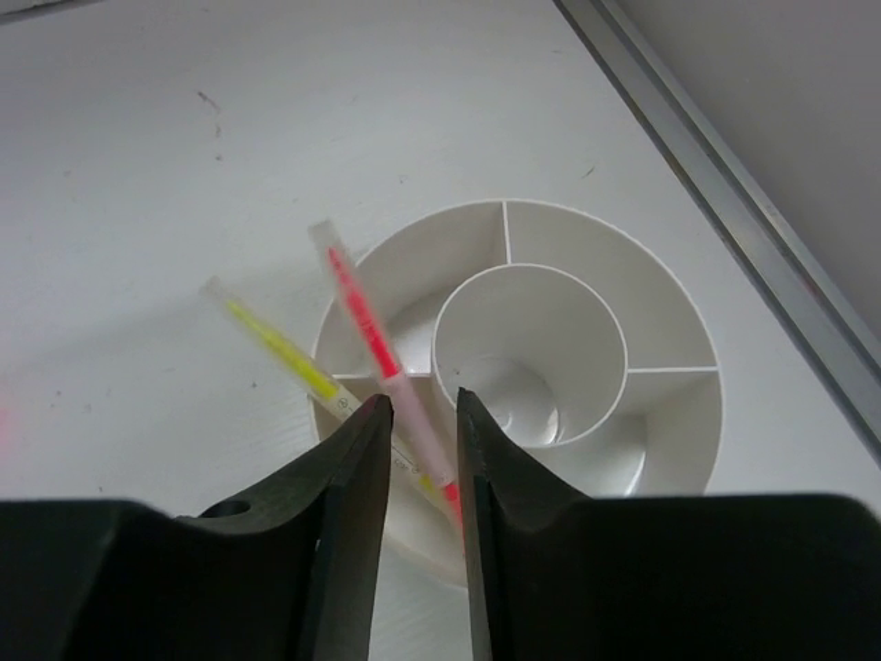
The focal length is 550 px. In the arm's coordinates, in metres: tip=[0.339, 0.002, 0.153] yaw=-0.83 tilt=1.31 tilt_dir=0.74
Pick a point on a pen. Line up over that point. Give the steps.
Pen: at (430, 450)
Where the gripper would land: (428, 445)
Gap right in the image ≈ 0.001 m
Gap up in the image ≈ -0.002 m
Image right, in the arm's axes = (cos(yaw), sin(yaw)) = (cos(-0.83), sin(-0.83)) = (0.675, -0.738)
Image up, in the arm's axes = (-sin(yaw), cos(yaw)) = (0.738, 0.675)
Move = gap right × image right + gap up × image up = 0.001 × (0.675, -0.738) + (-0.002) × (0.738, 0.675) = (-0.001, -0.002) m
New position = tip + move = (0.339, 0.002) + (-0.001, -0.002) = (0.338, 0.000) m
Length of the move = √((-0.001)² + (-0.002)²) = 0.002 m
Lined up before moving (within 0.02 m)? 0.002 < 0.02, so yes
